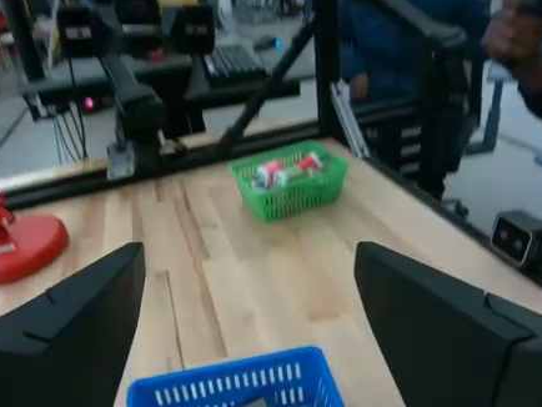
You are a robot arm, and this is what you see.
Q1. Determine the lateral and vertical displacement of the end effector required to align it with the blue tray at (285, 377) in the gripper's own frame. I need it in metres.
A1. 0.044 metres right; 0.197 metres down

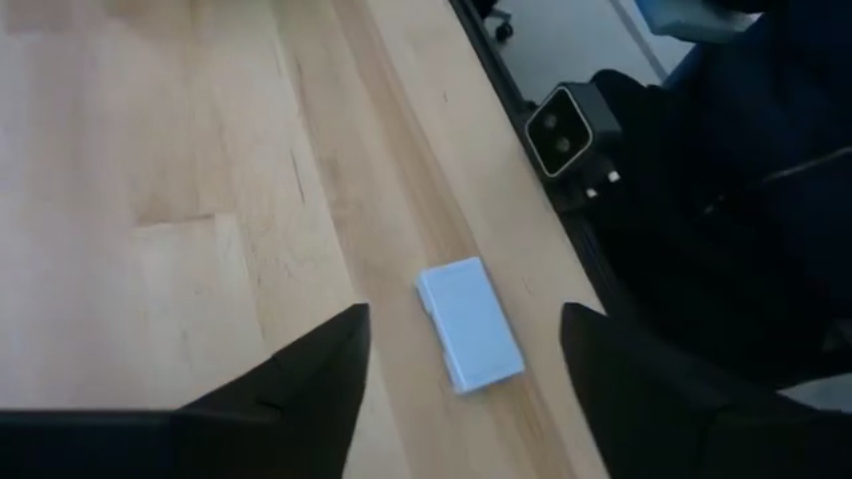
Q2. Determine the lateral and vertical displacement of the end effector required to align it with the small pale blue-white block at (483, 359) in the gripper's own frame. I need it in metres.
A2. 0.015 metres right; 0.064 metres down

